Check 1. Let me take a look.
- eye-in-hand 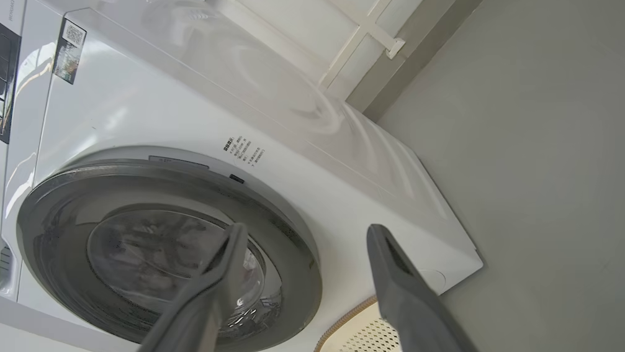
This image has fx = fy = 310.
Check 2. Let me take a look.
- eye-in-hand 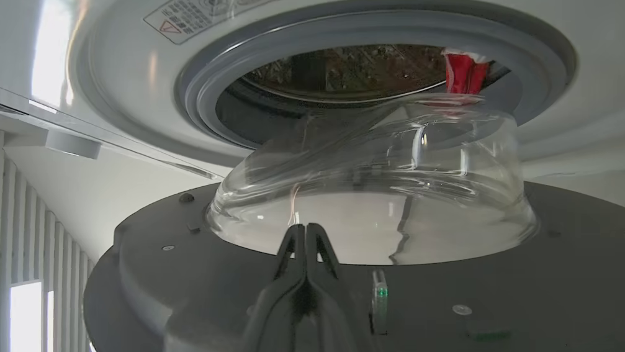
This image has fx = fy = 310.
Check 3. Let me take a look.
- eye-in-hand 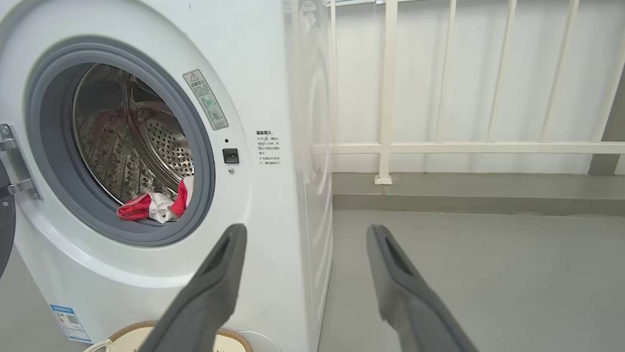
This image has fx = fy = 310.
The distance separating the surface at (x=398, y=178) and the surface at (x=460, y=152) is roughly 29.0 cm.
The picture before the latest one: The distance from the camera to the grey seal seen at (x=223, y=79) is 20.0 cm.
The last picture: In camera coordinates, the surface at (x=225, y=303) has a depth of 8.1 cm.
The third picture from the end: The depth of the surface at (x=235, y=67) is 50.4 cm.
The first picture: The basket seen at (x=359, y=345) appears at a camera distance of 63.3 cm.
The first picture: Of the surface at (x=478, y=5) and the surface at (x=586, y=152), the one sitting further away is the surface at (x=478, y=5).
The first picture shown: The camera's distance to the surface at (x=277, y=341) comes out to 58.8 cm.
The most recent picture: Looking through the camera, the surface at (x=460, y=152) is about 135.2 cm away.
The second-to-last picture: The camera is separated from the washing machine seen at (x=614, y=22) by 14.7 cm.
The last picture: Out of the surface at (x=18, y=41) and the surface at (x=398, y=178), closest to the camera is the surface at (x=18, y=41).
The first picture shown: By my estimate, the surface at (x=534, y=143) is 63.8 cm from the camera.
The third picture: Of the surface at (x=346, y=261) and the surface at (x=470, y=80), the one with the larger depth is the surface at (x=470, y=80).
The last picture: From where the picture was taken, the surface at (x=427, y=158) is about 151.2 cm away.
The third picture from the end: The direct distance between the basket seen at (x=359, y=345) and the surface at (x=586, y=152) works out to 56.2 cm.
